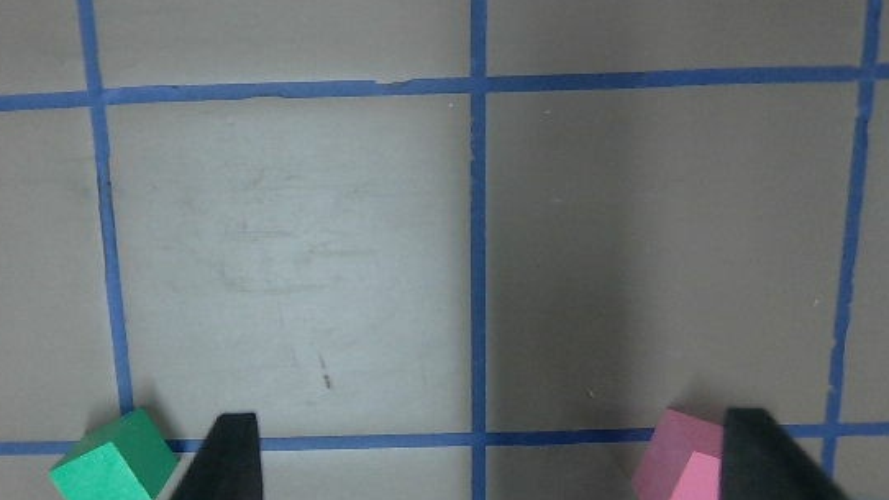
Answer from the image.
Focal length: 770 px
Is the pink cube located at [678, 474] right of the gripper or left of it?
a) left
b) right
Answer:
b) right
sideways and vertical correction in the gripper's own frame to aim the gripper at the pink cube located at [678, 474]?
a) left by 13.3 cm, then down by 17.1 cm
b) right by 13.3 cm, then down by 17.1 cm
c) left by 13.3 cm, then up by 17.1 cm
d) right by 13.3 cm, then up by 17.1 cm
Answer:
b) right by 13.3 cm, then down by 17.1 cm
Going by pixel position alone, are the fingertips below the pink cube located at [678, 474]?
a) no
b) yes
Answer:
a) no
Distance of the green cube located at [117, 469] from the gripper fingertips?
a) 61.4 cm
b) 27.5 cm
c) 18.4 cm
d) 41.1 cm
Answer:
d) 41.1 cm
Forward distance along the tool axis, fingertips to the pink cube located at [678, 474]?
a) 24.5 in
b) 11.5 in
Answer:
b) 11.5 in
